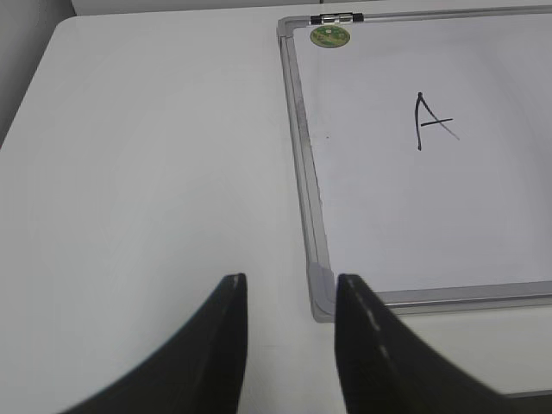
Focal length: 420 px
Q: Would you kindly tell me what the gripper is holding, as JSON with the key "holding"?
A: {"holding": null}
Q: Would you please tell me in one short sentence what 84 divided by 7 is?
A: 84 divided by 7 is 12.
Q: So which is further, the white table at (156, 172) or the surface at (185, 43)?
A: The surface at (185, 43).
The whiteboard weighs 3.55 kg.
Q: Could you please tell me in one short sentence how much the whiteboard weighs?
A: The whiteboard weighs 3.55 kg.
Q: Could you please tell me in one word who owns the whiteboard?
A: Unknown
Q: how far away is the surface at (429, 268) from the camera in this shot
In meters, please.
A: Approximately 0.369 m.
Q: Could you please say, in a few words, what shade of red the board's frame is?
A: It's grey, not red.
